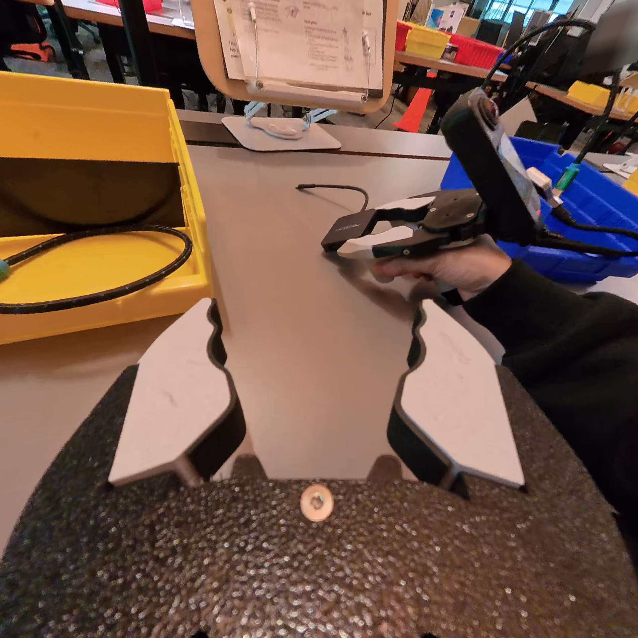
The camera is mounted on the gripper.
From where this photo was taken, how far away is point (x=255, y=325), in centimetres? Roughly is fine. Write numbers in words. twenty-six centimetres
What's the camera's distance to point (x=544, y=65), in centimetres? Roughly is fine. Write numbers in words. two hundred sixty-five centimetres
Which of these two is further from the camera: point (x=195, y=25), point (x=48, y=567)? point (x=195, y=25)
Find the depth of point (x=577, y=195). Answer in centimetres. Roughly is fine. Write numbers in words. forty-seven centimetres
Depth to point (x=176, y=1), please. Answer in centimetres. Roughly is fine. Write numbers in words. one hundred forty-seven centimetres
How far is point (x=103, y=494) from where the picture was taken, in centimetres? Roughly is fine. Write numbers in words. five centimetres
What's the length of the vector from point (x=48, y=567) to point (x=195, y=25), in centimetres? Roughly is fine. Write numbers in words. fifty-five centimetres
